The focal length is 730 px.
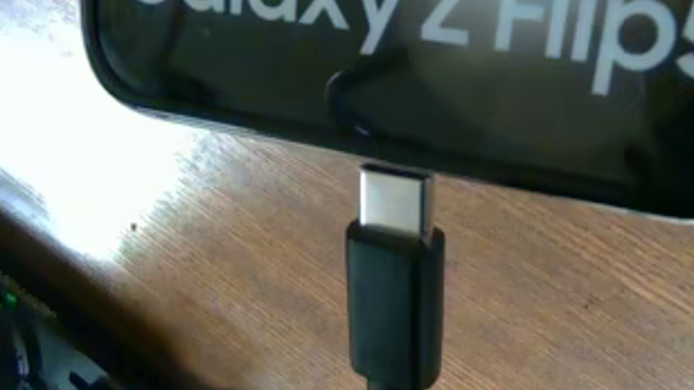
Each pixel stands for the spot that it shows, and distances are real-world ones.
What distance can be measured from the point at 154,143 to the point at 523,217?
0.570 feet

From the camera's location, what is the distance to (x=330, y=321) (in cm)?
31.2

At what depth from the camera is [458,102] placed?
0.064 m

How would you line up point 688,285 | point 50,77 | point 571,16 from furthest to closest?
point 50,77 → point 688,285 → point 571,16

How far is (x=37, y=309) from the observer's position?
35.2cm

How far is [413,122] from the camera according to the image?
0.066 m

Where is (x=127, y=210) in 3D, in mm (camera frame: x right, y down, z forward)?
(-103, 8, 355)

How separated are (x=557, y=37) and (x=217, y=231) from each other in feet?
0.938

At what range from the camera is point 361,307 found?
85mm

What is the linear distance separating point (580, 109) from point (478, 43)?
0.033 feet

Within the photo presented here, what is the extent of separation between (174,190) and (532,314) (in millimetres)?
170

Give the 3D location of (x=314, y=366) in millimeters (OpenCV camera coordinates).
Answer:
(-13, 74, 318)

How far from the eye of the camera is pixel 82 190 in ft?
1.203

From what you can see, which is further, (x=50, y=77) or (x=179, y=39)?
(x=50, y=77)

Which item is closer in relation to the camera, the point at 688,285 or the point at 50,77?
the point at 688,285

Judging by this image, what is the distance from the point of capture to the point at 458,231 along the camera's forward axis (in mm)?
283

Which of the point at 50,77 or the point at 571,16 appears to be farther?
the point at 50,77

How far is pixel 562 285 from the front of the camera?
26.7 centimetres

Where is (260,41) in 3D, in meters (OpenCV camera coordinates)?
(-0.008, -0.015, 0.071)

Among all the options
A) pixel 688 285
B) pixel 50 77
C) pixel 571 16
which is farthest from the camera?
pixel 50 77

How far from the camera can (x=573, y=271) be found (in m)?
0.264
